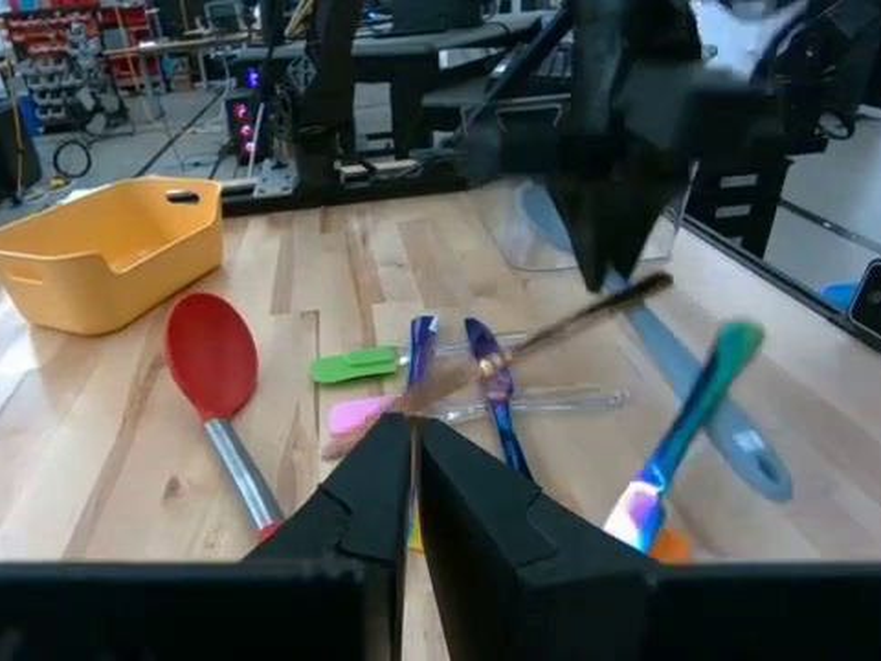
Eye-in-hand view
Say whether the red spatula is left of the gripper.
Yes
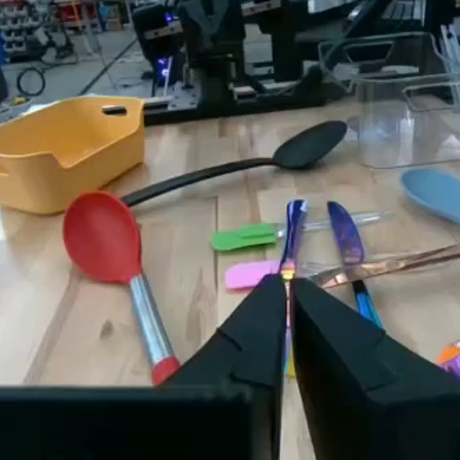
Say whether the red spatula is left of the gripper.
Yes
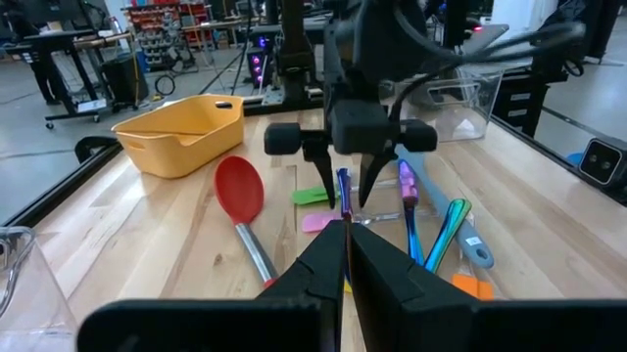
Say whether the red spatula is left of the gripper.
Yes
